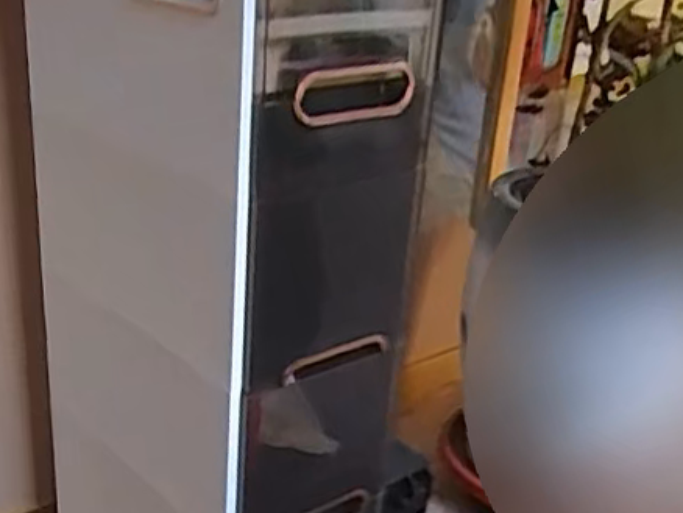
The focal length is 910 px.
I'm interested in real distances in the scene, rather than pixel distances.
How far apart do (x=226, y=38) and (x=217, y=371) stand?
0.33 meters

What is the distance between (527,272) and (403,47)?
882 millimetres

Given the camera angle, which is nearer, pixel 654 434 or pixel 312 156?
pixel 312 156

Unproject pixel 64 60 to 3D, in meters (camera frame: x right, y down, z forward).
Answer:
(-0.278, -0.197, 0.905)

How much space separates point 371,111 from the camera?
0.79 meters

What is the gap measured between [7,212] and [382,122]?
530 millimetres

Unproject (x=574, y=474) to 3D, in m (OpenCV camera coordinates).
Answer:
(0.414, 0.393, 1.654)

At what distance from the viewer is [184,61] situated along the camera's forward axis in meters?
0.86

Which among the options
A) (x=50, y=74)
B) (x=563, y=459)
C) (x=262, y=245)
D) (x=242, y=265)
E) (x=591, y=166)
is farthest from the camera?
(x=563, y=459)

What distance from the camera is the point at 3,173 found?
1050 millimetres

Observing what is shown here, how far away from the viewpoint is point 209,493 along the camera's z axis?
102.3 cm

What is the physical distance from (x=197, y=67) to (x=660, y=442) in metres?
1.13

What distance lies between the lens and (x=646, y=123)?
4.798 ft

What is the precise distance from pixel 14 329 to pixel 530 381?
0.93m

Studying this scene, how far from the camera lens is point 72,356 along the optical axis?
40.72 inches

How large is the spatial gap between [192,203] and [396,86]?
21.1cm

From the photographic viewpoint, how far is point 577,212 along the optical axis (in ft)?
5.08

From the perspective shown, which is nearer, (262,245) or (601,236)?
(262,245)

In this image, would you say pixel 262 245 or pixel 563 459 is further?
pixel 563 459

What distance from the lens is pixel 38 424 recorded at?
4.088ft

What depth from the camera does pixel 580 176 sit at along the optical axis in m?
1.52

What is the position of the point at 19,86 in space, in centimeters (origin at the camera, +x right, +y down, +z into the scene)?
(-34.5, -18.2, 95.8)

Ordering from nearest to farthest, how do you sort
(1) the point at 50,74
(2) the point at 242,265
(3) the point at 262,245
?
(2) the point at 242,265 < (3) the point at 262,245 < (1) the point at 50,74
